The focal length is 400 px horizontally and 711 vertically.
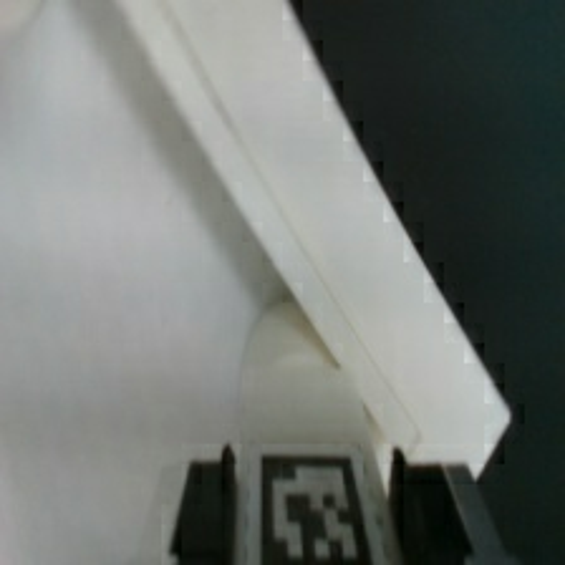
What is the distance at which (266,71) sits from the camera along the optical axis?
0.319 feet

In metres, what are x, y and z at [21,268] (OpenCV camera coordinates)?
(-0.085, -0.002, 0.128)

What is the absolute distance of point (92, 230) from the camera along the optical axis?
0.419 ft

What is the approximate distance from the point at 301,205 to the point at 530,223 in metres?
0.09

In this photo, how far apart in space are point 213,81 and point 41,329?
0.08 m

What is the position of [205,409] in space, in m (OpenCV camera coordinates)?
(-0.029, 0.026, 0.142)

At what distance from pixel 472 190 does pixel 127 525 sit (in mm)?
140

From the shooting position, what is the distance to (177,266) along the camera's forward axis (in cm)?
13.2

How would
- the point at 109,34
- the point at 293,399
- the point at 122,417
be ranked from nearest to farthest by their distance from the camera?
1. the point at 293,399
2. the point at 109,34
3. the point at 122,417

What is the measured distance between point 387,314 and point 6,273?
0.392ft

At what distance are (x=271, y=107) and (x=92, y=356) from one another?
0.08 m

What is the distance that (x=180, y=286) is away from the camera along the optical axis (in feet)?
0.44

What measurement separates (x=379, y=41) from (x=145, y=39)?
0.07 meters

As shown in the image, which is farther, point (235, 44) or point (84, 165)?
point (84, 165)

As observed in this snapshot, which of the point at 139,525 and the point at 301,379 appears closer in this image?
the point at 301,379

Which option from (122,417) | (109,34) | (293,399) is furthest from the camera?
(122,417)

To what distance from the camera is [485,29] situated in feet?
0.42

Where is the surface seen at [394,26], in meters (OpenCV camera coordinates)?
(0.034, -0.044, 0.125)

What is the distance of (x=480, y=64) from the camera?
0.425 feet

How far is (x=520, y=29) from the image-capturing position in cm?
12.9

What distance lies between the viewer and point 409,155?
13.3 cm

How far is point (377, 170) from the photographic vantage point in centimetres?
13.3

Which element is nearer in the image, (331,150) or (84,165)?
(331,150)
